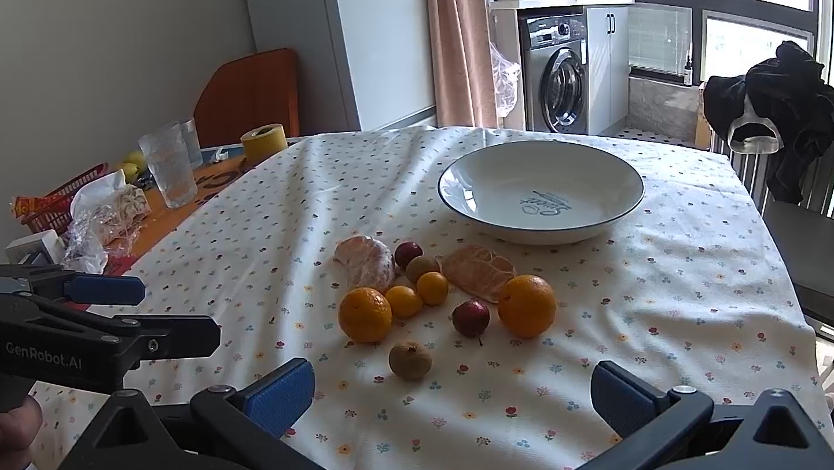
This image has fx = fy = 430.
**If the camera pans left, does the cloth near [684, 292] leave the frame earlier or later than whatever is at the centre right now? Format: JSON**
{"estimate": "earlier"}

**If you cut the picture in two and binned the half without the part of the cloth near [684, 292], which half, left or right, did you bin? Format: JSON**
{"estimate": "left"}

